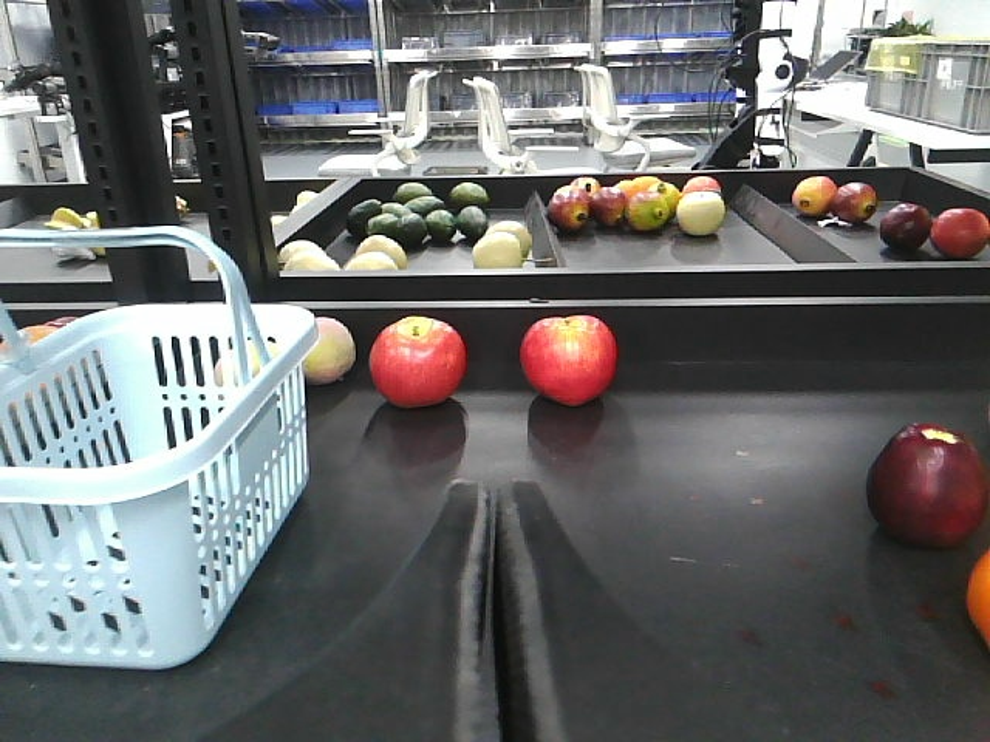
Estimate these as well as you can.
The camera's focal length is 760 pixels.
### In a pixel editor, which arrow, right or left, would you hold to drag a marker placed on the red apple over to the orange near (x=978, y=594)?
right

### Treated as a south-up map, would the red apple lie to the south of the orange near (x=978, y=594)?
yes

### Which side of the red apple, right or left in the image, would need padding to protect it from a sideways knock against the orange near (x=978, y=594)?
right

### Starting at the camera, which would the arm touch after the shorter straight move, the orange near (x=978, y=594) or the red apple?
the orange

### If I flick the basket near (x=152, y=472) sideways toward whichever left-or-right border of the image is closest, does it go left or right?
left

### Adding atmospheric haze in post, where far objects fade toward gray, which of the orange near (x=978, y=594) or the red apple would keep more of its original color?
the orange

